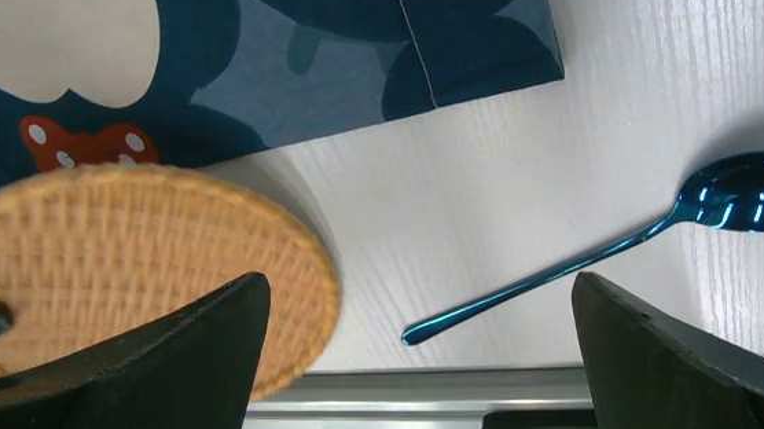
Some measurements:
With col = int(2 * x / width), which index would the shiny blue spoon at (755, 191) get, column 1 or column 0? Column 1
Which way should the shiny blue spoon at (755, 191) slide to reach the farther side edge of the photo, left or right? Left
